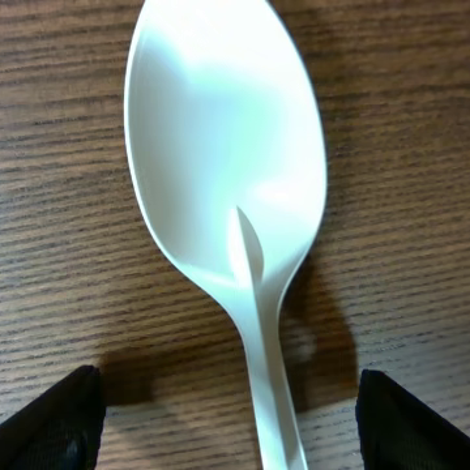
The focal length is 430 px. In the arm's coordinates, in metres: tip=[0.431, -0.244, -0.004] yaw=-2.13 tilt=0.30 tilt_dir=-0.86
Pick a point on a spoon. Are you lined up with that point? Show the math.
Spoon: at (226, 156)
Going straight down, the gripper lands at: (226, 377)
Gap right in the picture: about 0.000 m
Gap up in the picture: about 0.052 m
Picture right, in the arm's axes = (cos(yaw), sin(yaw)) = (cos(-2.13), sin(-2.13)) = (-0.531, -0.848)
Picture up, in the arm's axes = (-sin(yaw), cos(yaw)) = (0.848, -0.531)
Move = gap right * picture right + gap up * picture up = 0.000 * (-0.531, -0.848) + 0.052 * (0.848, -0.531) = (0.044, -0.028) m
Goal = tip + move = (0.431, -0.244) + (0.044, -0.028) = (0.475, -0.272) m
Length of the move = sqrt(0.044^2 + (-0.028)^2) = 0.052 m
Lined up (within 0.02 m)? 0.052 >= 0.02, so no
